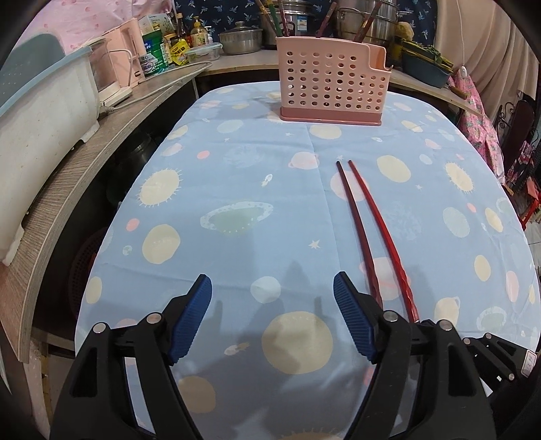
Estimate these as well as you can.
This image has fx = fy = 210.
- From this vantage point, how far off is point (307, 268)? (in inches) Answer in JSON.
- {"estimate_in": 6.8}
- From this vantage point, how far off is point (308, 329)? (in inches) Answer in JSON.
- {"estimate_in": 5.7}
- From this vantage point, how far off is point (287, 165)? (in inches) Answer in JSON.
- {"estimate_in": 9.9}
- From this vantage point, how far off is point (309, 44)? (in inches) Answer in JSON.
- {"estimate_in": 8.4}
- From this vantage point, how far off is point (311, 268)? (in inches) Answer in JSON.
- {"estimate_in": 6.8}
- From this vantage point, how far off is point (217, 117)? (in inches) Answer in JSON.
- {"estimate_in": 13.8}
